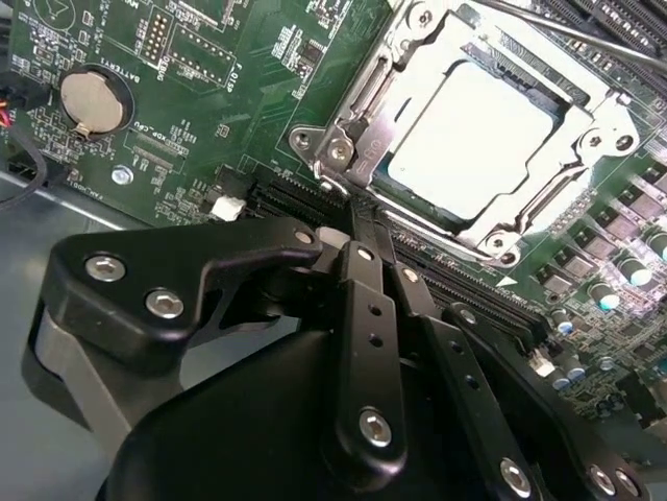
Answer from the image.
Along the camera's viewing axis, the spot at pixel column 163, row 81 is 13.5 centimeters out.
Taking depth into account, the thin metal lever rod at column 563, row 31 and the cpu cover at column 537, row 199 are 5.4 centimeters apart.
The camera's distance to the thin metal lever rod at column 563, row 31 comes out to 12.0 centimeters.
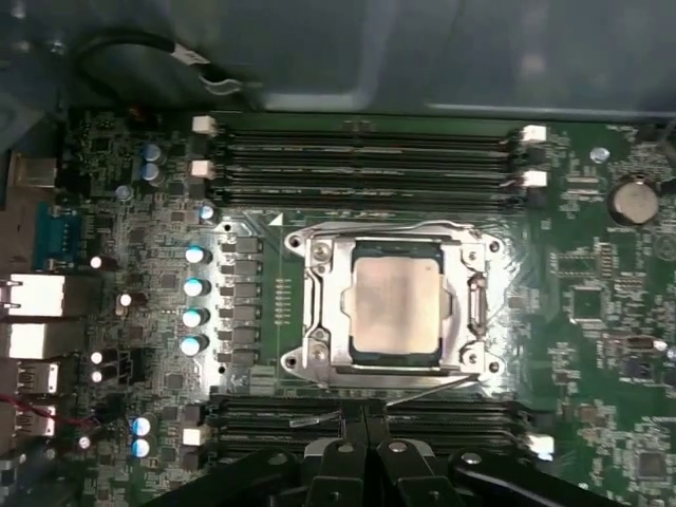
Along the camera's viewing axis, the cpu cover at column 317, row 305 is 19.1 centimeters out.
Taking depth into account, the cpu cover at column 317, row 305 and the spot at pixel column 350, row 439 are 8.0 centimeters apart.
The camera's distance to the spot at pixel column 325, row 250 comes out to 19.1 centimeters.
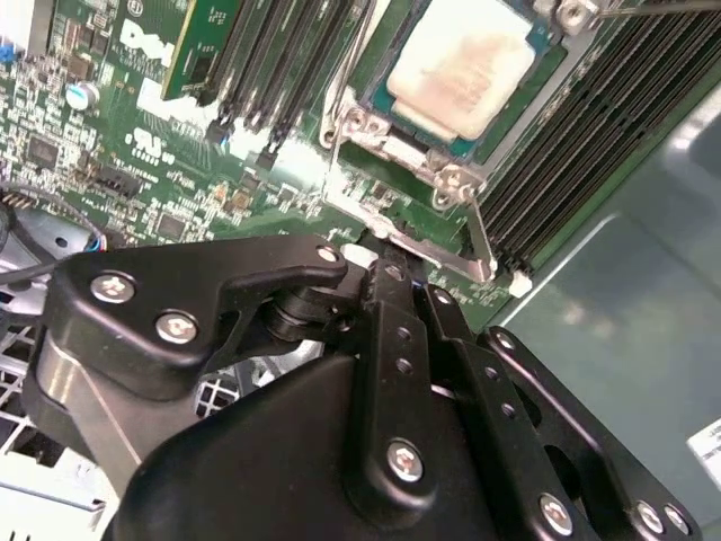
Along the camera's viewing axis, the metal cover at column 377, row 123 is 17.5 centimeters out.
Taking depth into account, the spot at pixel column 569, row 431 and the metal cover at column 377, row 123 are 12.7 centimeters apart.
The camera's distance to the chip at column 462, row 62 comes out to 15.9 centimeters.
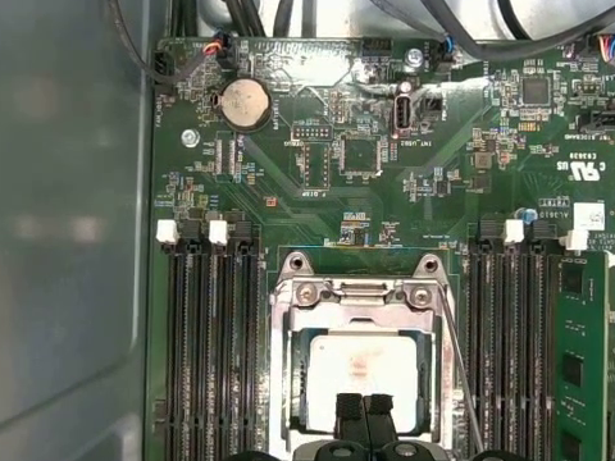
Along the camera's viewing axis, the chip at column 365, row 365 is 20.3 centimeters out.
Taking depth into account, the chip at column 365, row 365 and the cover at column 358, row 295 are 2.8 centimeters apart.
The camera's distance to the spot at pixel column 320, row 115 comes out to 21.4 centimeters.
